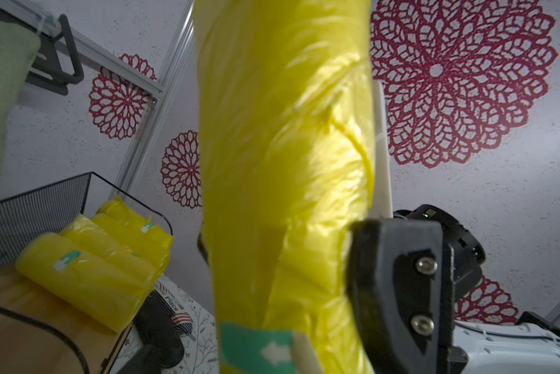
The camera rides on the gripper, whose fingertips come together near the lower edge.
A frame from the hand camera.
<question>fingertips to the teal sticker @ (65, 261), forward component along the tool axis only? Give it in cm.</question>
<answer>About 18.0 cm</answer>
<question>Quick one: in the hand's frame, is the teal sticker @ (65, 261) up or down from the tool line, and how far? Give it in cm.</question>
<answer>9.0 cm down</answer>
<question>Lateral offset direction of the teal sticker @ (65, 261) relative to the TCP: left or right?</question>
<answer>Left</answer>
